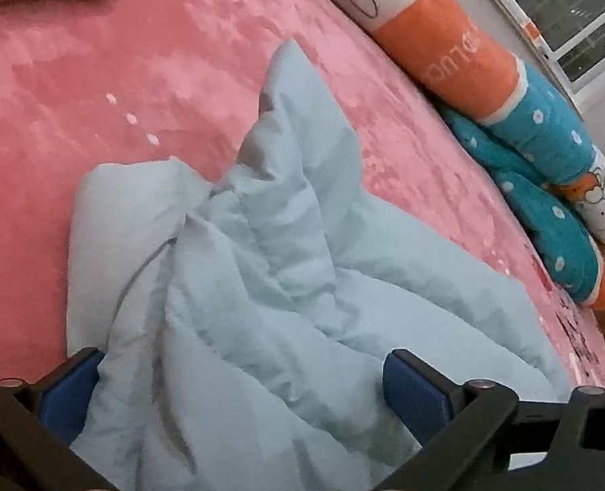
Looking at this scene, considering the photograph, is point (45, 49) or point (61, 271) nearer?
point (61, 271)

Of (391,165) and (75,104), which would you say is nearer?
(75,104)

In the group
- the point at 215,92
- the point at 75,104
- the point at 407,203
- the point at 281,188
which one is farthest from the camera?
the point at 407,203

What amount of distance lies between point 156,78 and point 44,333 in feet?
0.570

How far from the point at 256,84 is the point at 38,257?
0.233 m

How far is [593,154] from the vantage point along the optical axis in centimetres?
79.7

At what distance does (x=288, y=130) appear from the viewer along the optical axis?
6.32 inches

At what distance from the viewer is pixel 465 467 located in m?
0.070

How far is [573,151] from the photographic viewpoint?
783 millimetres

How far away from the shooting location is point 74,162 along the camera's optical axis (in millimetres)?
186

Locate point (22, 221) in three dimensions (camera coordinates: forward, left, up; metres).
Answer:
(0.153, 0.096, 0.008)

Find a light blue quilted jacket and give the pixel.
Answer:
[270,294]

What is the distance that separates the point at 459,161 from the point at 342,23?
246 mm

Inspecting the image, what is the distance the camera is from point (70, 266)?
0.148 m

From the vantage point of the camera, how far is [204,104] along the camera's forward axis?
0.929ft

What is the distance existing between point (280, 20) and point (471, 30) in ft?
1.405

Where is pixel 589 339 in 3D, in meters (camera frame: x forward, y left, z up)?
(0.802, -0.531, -0.173)

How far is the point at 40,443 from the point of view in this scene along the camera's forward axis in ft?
0.226
